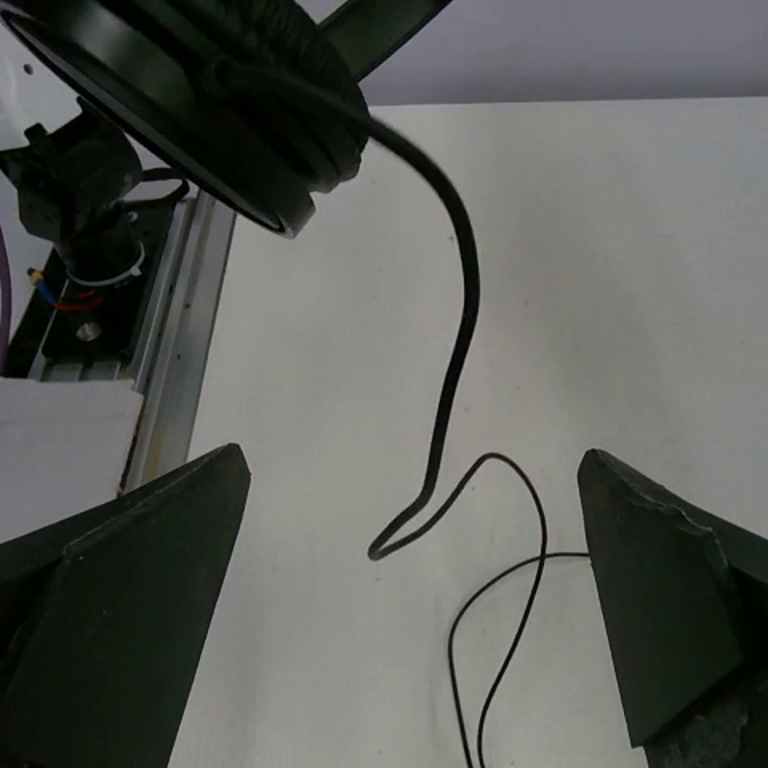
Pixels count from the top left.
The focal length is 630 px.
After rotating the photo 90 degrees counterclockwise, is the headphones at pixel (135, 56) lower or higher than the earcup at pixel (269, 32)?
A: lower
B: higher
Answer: A
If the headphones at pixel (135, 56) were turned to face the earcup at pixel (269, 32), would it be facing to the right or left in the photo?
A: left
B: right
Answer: B
